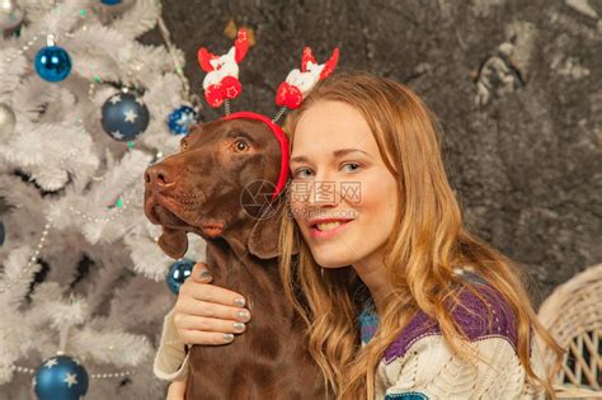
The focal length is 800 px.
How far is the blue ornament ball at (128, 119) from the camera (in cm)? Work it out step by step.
Opposite edges: (125, 92), (125, 142)
Real span ≈ 15.4 cm
Span in pixels = 142 − 92 = 50 px
Depth = focal length × real span / span in pixels = 800 × 15.4 / 50 = 246.4 cm
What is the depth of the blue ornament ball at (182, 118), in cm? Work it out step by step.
Opposite edges: (167, 119), (196, 119)
Real span ≈ 9.7 cm
Span in pixels = 196 − 167 = 29 px
Depth = focal length × real span / span in pixels = 800 × 9.7 / 29 = 267.6 cm
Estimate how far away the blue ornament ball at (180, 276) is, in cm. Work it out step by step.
Opposite edges: (191, 259), (170, 291)
Real span ≈ 11.8 cm
Span in pixels = √((191 − 170)² + (291 − 259)²) = 38 px
Depth = focal length × real span / span in pixels = 800 × 11.8 / 38 = 248.4 cm
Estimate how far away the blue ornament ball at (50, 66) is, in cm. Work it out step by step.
Opposite edges: (33, 63), (72, 63)
Real span ≈ 11.5 cm
Span in pixels = 72 − 33 = 39 px
Depth = focal length × real span / span in pixels = 800 × 11.5 / 39 = 235.9 cm
